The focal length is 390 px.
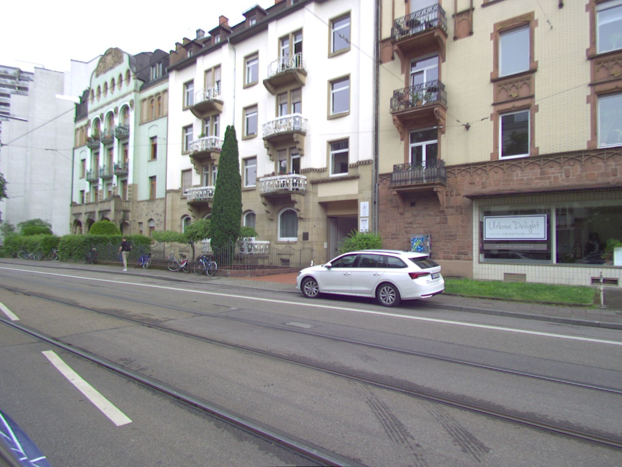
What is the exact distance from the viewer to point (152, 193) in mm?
35123

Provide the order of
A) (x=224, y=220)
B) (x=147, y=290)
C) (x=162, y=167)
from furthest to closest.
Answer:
1. (x=162, y=167)
2. (x=224, y=220)
3. (x=147, y=290)

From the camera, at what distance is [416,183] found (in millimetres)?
17839

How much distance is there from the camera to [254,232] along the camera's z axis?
2256 cm

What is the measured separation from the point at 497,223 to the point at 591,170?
12.3 ft

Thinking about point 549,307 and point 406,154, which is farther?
point 406,154

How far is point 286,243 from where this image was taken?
2340cm

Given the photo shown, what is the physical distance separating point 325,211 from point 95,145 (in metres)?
29.4

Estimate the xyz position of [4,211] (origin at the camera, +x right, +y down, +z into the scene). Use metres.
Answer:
(-49.72, -3.54, 63.37)

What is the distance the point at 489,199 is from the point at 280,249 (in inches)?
480

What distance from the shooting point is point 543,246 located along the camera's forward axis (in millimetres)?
15347

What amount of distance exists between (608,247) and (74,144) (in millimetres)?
50457

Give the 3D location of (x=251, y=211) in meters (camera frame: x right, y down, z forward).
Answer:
(-4.07, -1.49, 26.53)

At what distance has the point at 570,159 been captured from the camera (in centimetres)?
1493

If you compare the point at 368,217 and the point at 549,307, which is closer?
the point at 549,307

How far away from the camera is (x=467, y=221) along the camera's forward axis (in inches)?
680

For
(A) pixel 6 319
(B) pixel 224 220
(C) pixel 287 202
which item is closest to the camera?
(A) pixel 6 319

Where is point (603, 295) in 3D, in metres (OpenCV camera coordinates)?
(9.01, 1.84, 11.90)

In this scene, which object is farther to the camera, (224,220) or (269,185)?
(269,185)

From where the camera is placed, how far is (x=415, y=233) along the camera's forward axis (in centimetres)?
1878

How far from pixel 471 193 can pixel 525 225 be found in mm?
2432

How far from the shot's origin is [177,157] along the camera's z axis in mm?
31942

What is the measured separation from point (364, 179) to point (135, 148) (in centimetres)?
2472
